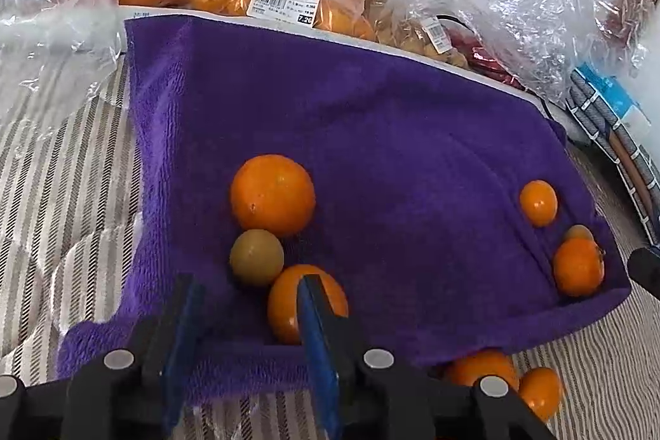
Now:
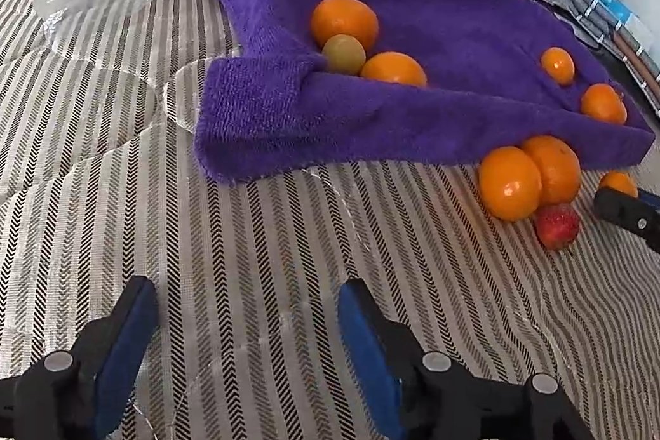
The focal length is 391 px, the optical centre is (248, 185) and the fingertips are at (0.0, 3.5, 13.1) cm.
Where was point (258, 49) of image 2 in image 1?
[134, 292]
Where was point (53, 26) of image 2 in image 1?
out of view
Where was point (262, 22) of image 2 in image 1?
[152, 229]
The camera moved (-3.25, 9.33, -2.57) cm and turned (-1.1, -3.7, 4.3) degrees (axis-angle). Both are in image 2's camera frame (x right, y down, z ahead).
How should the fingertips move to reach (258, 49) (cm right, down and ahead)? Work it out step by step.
Match in image 1: (134, 292)
Lens distortion: small
Corrected for the turn = (134, 292) rotated by (1.1, 3.7, -4.3) degrees = (169, 289)
Disparity in y = 289 − 49 = 240 px
Pixels from centre = 289 − 185 = 104 px
Depth = (focal length × move down − pixels from centre × move ahead) / disparity = (391 × 9.33 − 104 × (-2.57)) / 240 = (3648.03 − (-267.28)) / 240 = 3915.31 / 240 = 16.3 cm
Right of the camera ≈ 0.5 cm
Down from the camera ≈ -6.0 cm
From the fingertips = (right, down, depth) − fingertips = (0.5, -6.0, 16.3) − (0.0, 3.5, 13.1) = (0.5, -9.5, 3.2) cm
Would the fingertips close on that exact spot? no
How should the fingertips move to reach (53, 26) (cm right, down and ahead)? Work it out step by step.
Match in image 1: out of view, so can't triangulate
Depth by eye ≈ 19.5 cm
Right of the camera ≈ -11.4 cm
Down from the camera ≈ -9.3 cm
From the fingertips = (right, down, depth) − fingertips = (-11.4, -9.3, 19.5) − (0.0, 3.5, 13.1) = (-11.4, -12.8, 6.4) cm
Would the fingertips close on that exact spot? no
